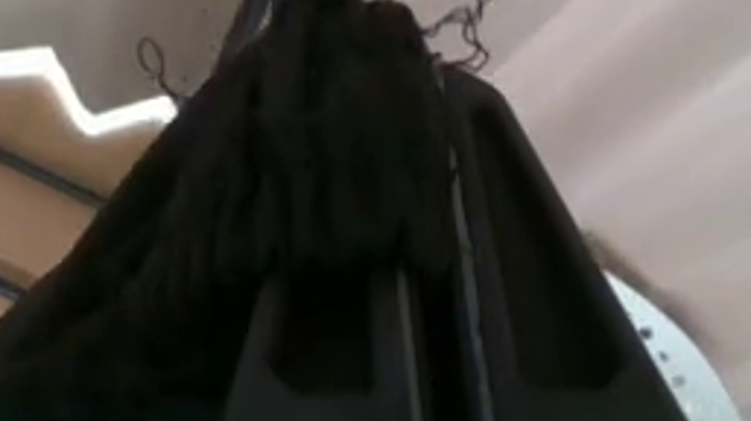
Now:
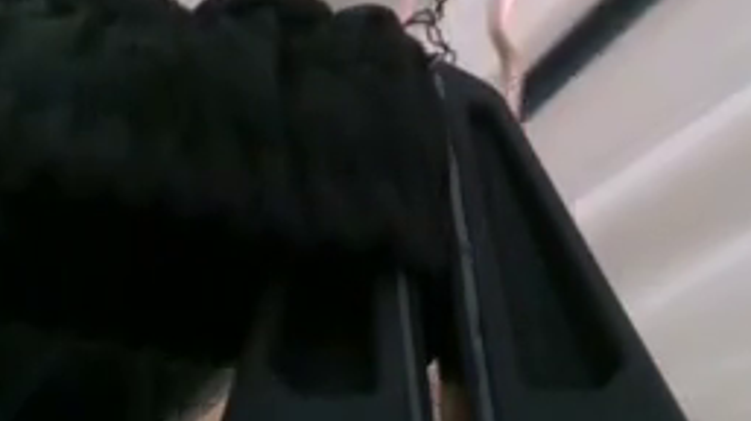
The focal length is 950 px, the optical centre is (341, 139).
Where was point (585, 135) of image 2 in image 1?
out of view
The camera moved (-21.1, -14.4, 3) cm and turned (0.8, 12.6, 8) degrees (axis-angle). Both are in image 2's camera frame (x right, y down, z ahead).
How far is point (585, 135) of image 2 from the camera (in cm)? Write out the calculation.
Same point in image 1: out of view, so can't triangulate
Depth by eye ≈ 82.7 cm
